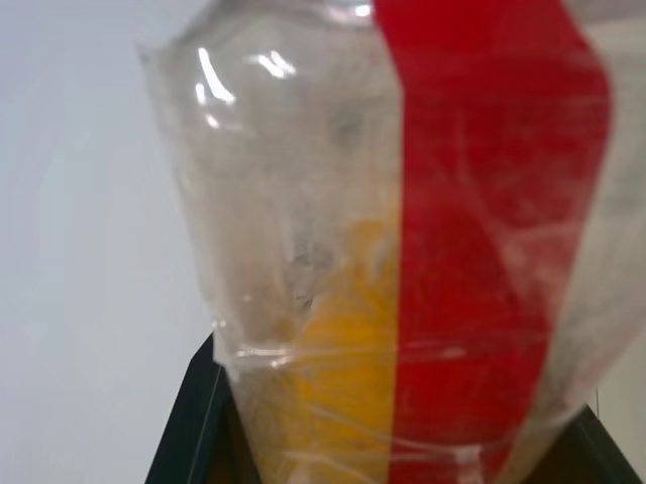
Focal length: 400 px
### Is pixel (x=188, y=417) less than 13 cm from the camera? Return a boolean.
true

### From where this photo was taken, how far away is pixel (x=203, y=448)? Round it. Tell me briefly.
The distance between the lens and pixel (x=203, y=448) is 6 cm.

